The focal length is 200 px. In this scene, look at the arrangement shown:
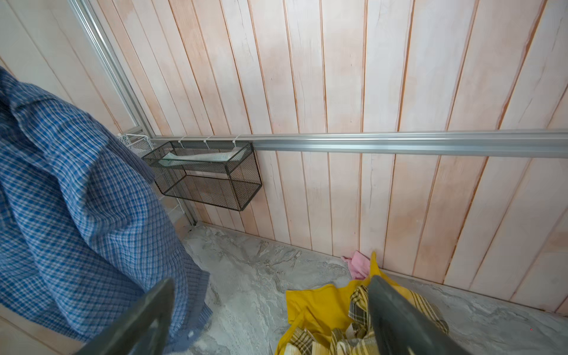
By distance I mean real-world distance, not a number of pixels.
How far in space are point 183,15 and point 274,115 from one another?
0.989 ft

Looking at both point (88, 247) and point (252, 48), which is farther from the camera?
point (252, 48)

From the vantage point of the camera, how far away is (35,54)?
50.3 cm

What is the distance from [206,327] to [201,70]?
0.640 m

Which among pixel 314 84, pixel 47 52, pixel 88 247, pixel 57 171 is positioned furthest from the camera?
pixel 47 52

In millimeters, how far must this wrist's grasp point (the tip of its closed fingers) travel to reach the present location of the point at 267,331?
511

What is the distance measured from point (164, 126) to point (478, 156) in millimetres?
815

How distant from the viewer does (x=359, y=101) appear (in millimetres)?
402

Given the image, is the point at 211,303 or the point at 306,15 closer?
the point at 306,15

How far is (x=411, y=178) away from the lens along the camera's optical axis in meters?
0.429

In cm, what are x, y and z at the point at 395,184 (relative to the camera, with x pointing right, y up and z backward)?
(28.3, -2.2, -45.1)

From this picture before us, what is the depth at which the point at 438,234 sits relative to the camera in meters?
0.461

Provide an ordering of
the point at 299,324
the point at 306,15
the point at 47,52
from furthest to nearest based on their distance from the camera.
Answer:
the point at 47,52 → the point at 299,324 → the point at 306,15

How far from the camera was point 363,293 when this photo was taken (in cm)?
42.3

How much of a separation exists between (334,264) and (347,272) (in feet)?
0.137

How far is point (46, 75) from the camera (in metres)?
0.522

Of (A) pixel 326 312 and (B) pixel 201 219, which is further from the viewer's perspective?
(B) pixel 201 219

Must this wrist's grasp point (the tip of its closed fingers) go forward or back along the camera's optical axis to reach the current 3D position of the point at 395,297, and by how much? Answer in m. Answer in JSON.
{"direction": "back", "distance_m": 0.019}

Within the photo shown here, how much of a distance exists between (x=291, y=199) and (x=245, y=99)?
301 mm

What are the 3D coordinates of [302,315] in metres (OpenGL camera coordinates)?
(0.078, -0.326, -0.488)

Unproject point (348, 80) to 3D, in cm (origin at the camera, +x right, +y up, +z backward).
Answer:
(15.3, 17.4, -39.3)

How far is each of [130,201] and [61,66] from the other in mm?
590

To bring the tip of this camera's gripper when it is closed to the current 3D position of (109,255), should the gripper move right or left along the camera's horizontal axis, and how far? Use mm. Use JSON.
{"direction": "left", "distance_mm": 191}

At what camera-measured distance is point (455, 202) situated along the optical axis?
1.355 ft

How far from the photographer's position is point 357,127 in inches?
16.83

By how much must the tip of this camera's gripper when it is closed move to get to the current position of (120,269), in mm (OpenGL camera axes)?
(-189, -62, -157)

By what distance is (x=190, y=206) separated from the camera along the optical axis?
90.1cm
